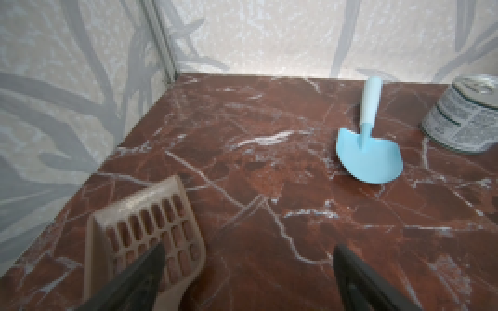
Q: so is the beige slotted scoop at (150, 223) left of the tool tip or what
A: yes
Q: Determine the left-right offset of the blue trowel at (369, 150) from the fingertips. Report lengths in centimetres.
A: right by 15.4 centimetres
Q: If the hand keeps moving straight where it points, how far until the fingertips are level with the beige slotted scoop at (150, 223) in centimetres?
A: 6.8 centimetres
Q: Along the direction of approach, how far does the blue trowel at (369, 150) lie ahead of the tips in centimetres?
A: 13.5 centimetres
